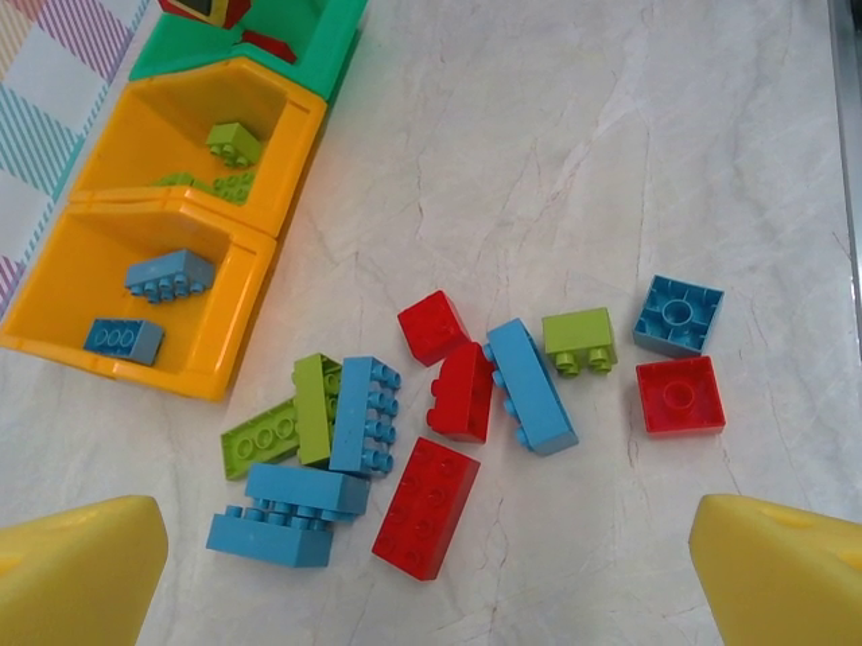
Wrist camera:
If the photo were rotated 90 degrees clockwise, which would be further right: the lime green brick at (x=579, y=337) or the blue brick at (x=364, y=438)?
The lime green brick
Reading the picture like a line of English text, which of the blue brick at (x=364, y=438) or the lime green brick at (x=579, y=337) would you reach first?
The blue brick
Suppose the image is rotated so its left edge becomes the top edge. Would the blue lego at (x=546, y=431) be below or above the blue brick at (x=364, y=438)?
Below
